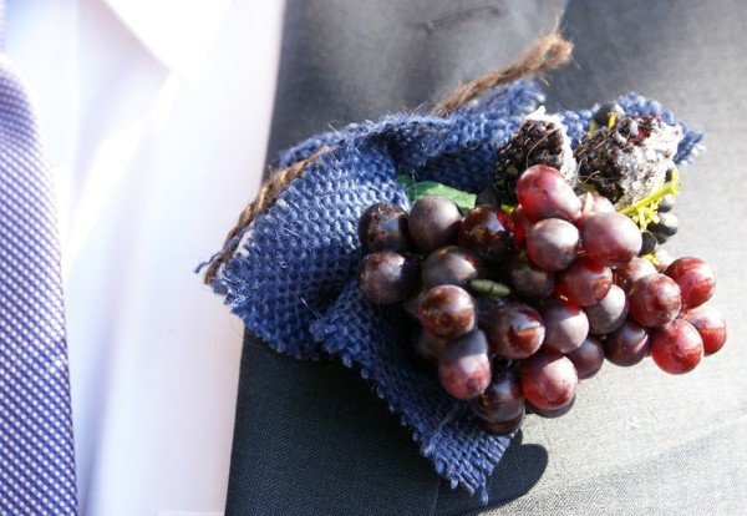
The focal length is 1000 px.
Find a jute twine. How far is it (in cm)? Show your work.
Location: (463, 95)
Opposite edges: (204, 277), (565, 40)
Apparent size = √((565 − 204)² + (277 − 40)²) = 432 px
True size ≈ 11.4 cm
Depth = focal length × true size ÷ apparent size = 1000 × 11.4 ÷ 432 = 26.4 cm
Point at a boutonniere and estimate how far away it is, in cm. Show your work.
Location: (477, 259)
Opposite edges: (208, 282), (705, 263)
Apparent size = √((705 − 208)² + (282 − 263)²) = 497 px
True size ≈ 11.5 cm
Depth = focal length × true size ÷ apparent size = 1000 × 11.5 ÷ 497 = 23.1 cm
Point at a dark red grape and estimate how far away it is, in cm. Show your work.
Location: (547, 195)
Opposite edges: (519, 177), (579, 216)
Apparent size = √((579 − 519)² + (216 − 177)²) = 72 px
True size ≈ 1.5 cm
Depth = focal length × true size ÷ apparent size = 1000 × 1.5 ÷ 72 = 20.8 cm
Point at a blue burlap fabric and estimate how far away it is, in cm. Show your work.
Location: (325, 257)
Opposite edges: (333, 421), (497, 89)
Apparent size = √((497 − 333)² + (421 − 89)²) = 370 px
True size ≈ 8.8 cm
Depth = focal length × true size ÷ apparent size = 1000 × 8.8 ÷ 370 = 23.8 cm
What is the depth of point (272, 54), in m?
0.332
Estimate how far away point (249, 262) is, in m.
0.234
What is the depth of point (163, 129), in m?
0.322
